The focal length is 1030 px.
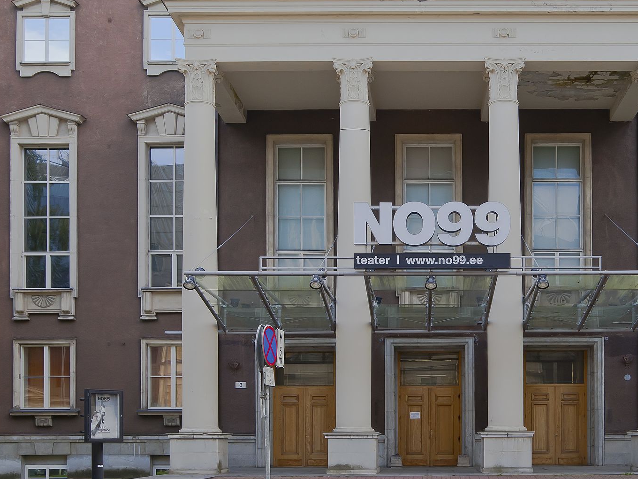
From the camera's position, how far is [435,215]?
65.6 ft

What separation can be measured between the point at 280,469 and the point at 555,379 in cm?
688

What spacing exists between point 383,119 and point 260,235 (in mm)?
4178

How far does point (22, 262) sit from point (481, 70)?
40.0 ft

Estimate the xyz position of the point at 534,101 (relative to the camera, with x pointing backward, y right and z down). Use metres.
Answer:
(-24.65, 5.23, -3.35)

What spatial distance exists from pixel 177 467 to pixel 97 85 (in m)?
9.79

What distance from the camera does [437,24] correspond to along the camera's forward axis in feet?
72.2

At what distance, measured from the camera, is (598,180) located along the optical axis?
24.9 meters

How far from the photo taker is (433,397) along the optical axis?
82.3ft

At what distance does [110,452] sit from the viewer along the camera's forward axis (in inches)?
1002

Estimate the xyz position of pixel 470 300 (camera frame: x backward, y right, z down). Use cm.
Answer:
(-2248, 332, 134)

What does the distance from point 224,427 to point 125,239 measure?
5.17 meters

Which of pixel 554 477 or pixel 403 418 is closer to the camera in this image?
pixel 554 477

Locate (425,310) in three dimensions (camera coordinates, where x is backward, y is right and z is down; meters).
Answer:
(-22.98, 2.38, 1.58)

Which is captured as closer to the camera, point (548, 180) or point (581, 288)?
point (581, 288)

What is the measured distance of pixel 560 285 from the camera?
22118 millimetres

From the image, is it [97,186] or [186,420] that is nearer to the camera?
[186,420]

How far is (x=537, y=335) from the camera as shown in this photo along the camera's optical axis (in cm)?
2470

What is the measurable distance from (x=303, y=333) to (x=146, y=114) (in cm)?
661

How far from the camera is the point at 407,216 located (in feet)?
66.1

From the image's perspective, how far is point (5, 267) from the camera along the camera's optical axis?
86.3 feet
